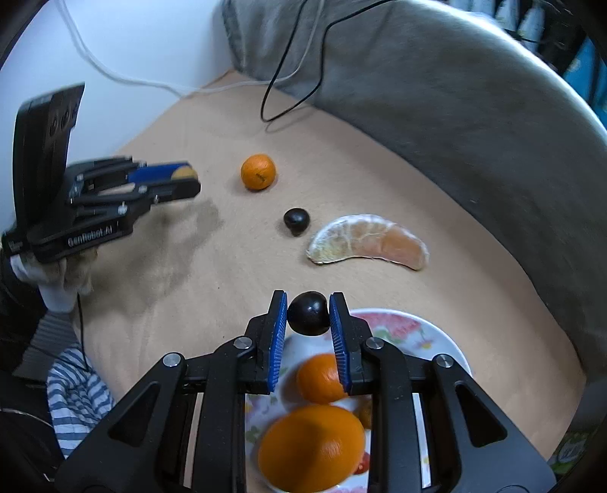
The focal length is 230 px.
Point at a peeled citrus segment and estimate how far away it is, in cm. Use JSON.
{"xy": [363, 235], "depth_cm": 19.6}
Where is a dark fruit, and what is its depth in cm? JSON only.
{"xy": [306, 314], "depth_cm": 11.3}
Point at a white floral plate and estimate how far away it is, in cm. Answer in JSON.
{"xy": [412, 334], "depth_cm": 15.2}
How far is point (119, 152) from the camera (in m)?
0.295
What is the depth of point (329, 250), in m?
0.197
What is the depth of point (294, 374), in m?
0.152
